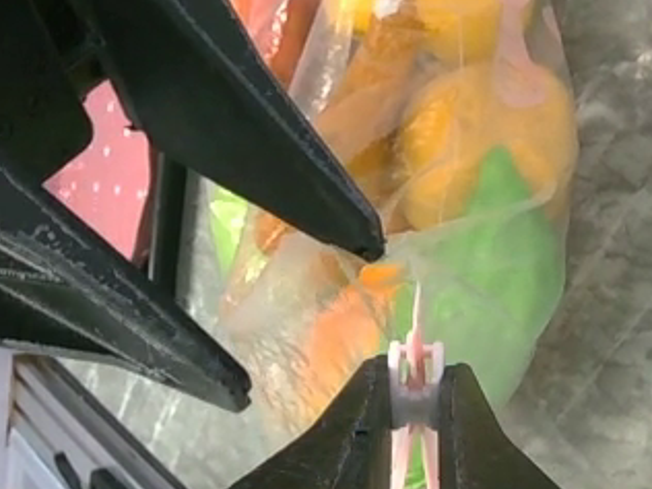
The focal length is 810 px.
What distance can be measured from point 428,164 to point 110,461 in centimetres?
48.3

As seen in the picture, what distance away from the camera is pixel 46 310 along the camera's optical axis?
0.17m

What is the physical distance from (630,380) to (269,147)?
0.605ft

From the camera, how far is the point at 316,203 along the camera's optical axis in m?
0.16

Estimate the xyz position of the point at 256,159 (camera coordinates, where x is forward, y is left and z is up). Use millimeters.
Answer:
(168, 13, 17)

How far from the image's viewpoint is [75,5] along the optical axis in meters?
0.18

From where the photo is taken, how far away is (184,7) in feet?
0.50

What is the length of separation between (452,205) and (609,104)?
10.1 centimetres

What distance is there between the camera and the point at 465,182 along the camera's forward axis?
23.0 cm

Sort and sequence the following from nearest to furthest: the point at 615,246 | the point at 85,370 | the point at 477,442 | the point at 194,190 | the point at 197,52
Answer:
the point at 477,442
the point at 197,52
the point at 615,246
the point at 194,190
the point at 85,370

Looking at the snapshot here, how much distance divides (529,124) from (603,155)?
66mm

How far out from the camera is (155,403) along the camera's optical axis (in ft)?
1.91

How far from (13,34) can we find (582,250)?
0.677 feet

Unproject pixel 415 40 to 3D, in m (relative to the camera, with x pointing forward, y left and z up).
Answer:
(0.242, -0.027, 0.061)

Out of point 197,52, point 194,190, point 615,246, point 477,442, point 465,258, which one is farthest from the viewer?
point 194,190

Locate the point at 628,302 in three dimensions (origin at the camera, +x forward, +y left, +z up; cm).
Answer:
(28.3, -11.0, -2.1)

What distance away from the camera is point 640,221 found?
10.97 inches

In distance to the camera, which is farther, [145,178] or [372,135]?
[145,178]

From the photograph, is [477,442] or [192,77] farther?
[192,77]

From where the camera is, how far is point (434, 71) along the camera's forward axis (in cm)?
23.9

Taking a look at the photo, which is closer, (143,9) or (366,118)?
(143,9)

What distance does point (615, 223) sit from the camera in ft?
0.94

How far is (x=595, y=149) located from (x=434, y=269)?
4.28 inches
